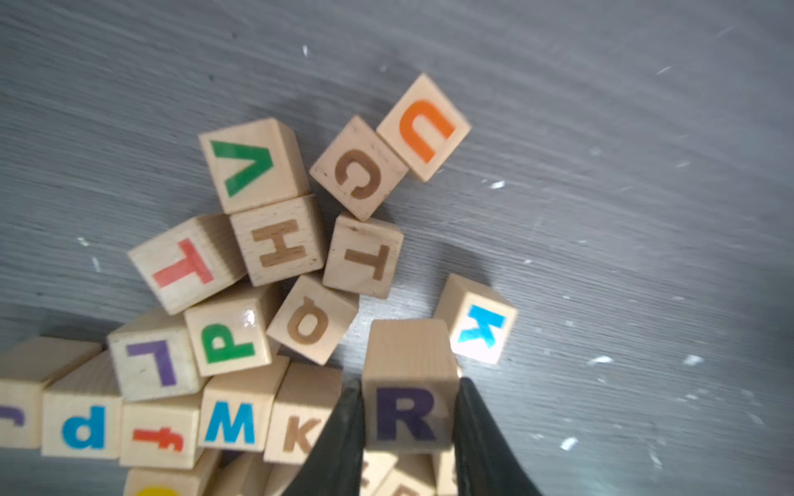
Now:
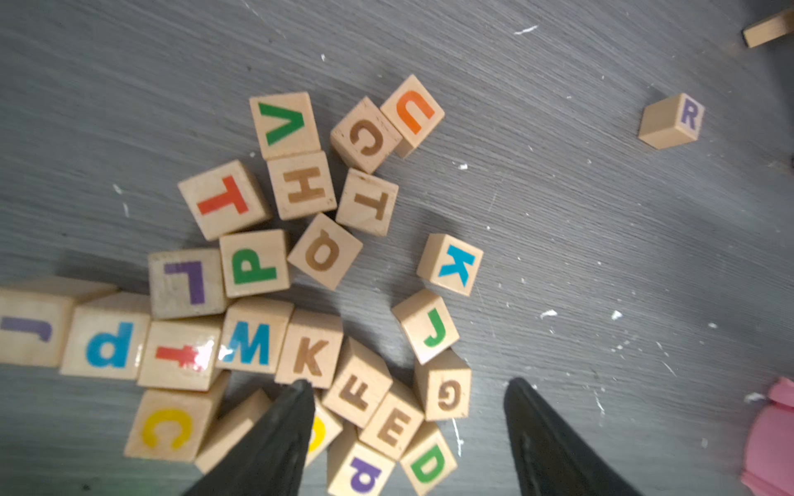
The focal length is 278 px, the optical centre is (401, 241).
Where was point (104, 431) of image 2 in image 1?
[113, 477]
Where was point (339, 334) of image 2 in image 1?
[332, 411]
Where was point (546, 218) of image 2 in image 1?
[610, 244]
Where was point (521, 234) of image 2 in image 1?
[572, 266]
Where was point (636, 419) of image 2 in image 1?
[700, 474]
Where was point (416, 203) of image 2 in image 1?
[432, 237]
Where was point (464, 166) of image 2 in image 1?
[499, 184]
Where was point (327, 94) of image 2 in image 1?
[313, 102]
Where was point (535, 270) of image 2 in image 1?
[587, 310]
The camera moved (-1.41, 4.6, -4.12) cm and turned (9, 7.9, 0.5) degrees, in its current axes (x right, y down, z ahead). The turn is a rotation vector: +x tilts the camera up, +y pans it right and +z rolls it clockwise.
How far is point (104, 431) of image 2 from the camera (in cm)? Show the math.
Same point in image 1: (113, 477)
Lens distortion: small, but non-square pixels can throw off triangulation
Depth by eye: about 14.7 cm
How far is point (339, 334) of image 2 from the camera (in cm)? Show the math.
Same point in image 1: (332, 411)
Lens distortion: small, but non-square pixels can throw off triangulation
Depth by eye: about 15.1 cm
